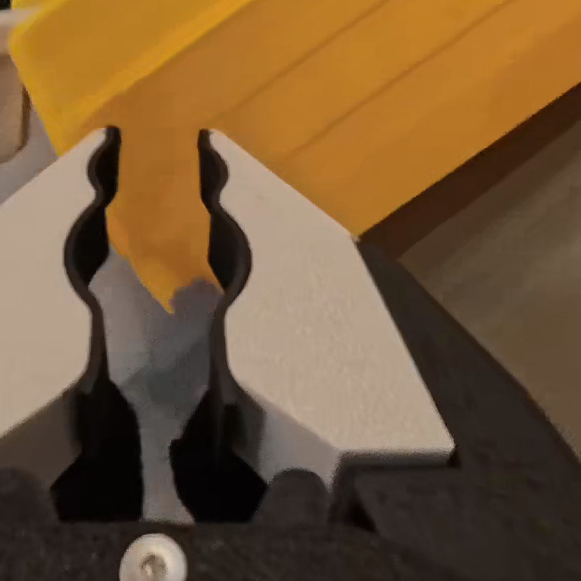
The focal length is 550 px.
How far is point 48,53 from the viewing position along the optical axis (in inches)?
4.72

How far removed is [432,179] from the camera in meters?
0.208

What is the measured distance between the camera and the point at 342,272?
9.3 centimetres

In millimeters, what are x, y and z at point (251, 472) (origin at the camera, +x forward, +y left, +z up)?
(222, 17, -65)

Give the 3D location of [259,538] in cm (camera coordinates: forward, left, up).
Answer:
(5.7, 0.4, -2.3)

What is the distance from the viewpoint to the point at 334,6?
149 millimetres

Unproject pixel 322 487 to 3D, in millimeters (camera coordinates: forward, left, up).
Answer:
(66, -2, -20)

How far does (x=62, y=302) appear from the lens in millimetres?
79

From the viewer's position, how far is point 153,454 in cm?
24.5

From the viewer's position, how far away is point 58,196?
3.82 inches

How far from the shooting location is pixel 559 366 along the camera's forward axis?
0.199 metres

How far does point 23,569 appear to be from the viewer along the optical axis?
51mm
